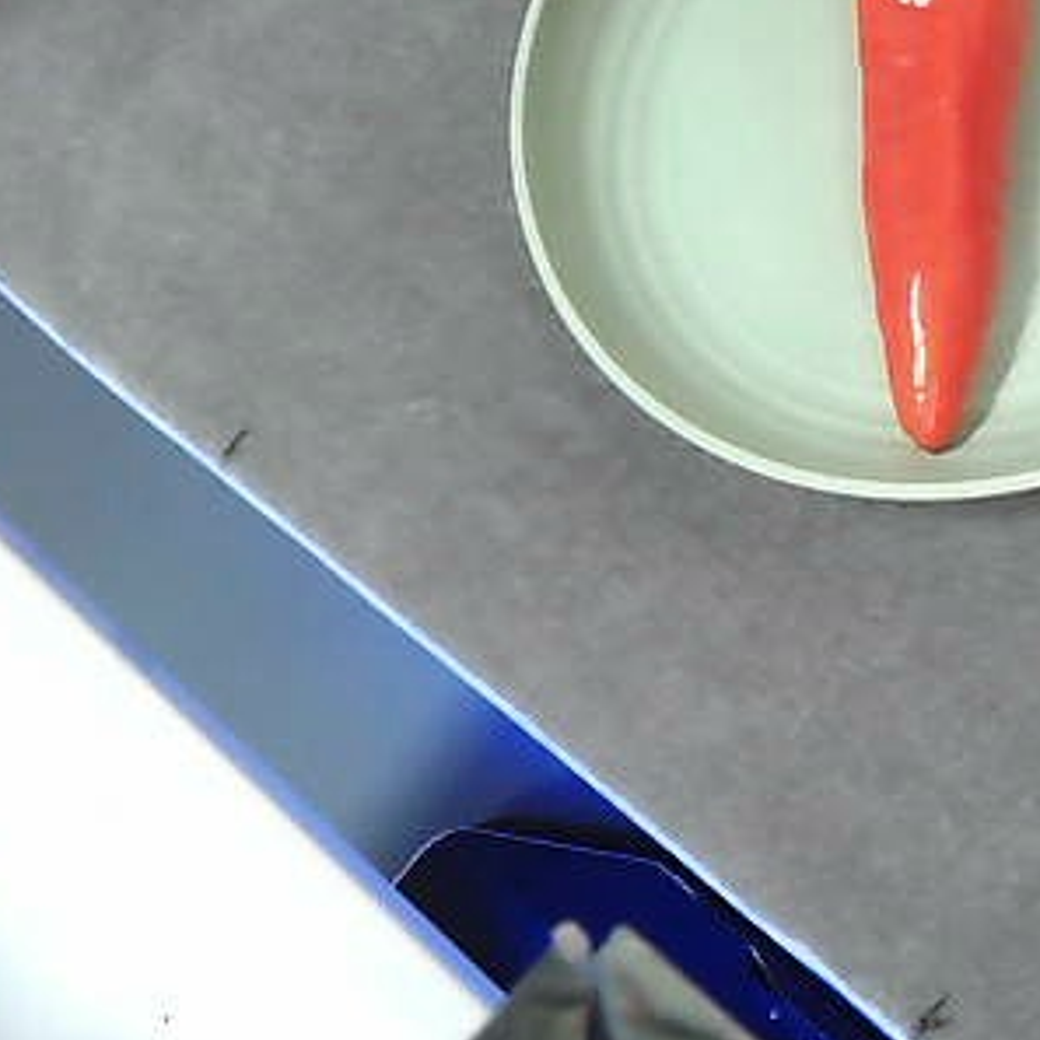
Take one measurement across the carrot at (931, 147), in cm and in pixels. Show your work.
Physical size: about 2.9 cm
Opposite edges: (866, 147), (1010, 147)
Apparent size = 1010 - 866 = 144 px
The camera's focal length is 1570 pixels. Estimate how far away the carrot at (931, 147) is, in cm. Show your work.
Distance from the camera = focal length * physical size / apparent size = 1570 * 2.9 / 144 = 31.6 cm
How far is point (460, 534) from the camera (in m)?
0.37
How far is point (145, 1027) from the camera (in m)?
0.37
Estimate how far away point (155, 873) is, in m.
0.37
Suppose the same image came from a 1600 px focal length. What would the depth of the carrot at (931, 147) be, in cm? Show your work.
Distance from the camera = focal length * physical size / apparent size = 1600 * 2.9 / 144 = 32.2 cm
